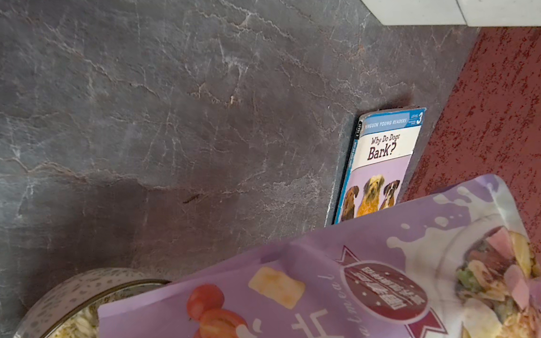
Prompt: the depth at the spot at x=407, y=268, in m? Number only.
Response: 0.165

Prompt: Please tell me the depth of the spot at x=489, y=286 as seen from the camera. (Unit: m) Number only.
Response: 0.165

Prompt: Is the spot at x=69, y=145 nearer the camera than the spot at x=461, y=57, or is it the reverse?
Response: spot at x=69, y=145

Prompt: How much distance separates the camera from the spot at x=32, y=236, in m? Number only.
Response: 0.148

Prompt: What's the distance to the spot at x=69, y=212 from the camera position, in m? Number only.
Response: 0.162

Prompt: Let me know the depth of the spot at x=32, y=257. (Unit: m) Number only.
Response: 0.150

